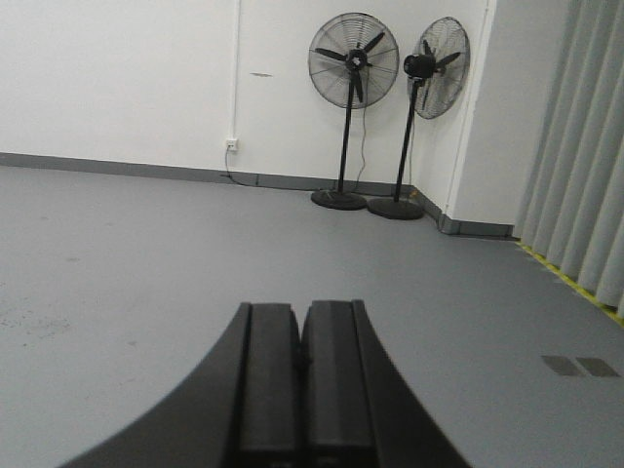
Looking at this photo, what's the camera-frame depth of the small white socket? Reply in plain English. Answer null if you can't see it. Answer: 3.46 m or so.
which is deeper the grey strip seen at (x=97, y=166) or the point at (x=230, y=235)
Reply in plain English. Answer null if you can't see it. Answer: the grey strip seen at (x=97, y=166)
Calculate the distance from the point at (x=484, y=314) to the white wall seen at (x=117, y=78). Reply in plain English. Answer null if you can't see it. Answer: That's roughly 2.74 m.
